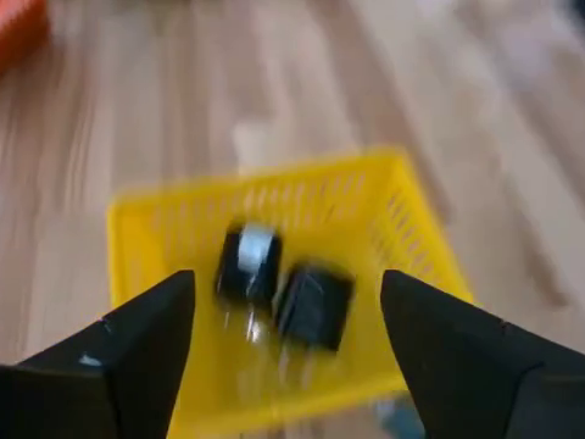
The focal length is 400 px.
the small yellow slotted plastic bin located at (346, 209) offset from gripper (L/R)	right 4 centimeters
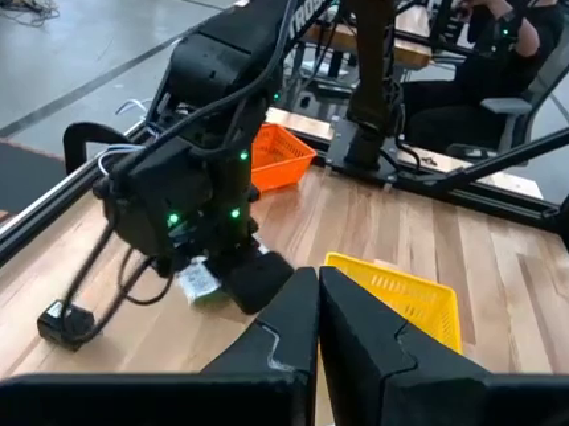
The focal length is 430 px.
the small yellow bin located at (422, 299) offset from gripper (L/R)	right 15 centimeters
